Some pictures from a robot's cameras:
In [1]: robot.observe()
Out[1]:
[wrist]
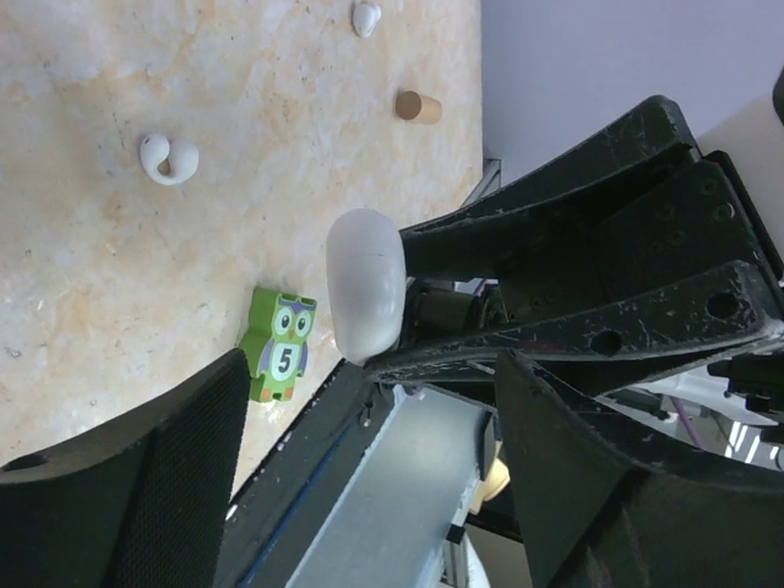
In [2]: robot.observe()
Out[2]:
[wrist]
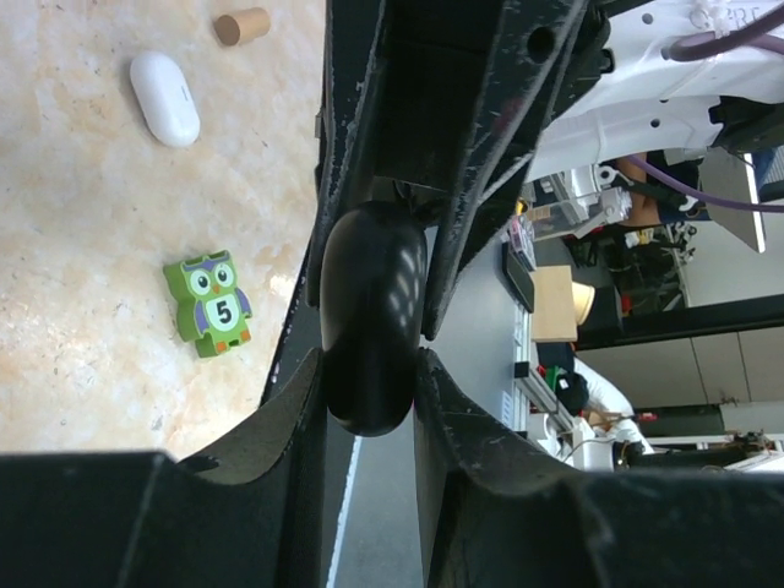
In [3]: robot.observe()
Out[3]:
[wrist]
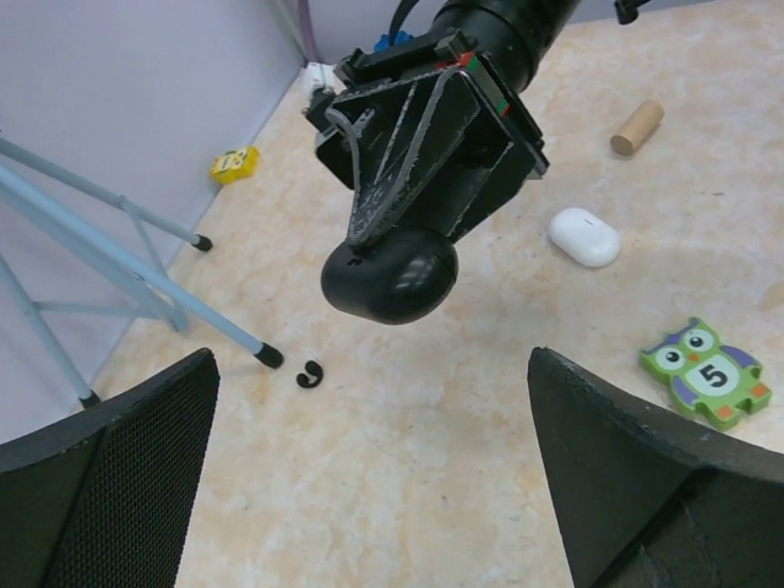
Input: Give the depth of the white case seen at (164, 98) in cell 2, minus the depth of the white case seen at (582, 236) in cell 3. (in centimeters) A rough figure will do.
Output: -8cm
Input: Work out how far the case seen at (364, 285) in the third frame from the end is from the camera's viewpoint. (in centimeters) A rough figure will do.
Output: about 16cm
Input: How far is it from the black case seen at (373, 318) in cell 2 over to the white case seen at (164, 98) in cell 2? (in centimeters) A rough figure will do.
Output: about 32cm
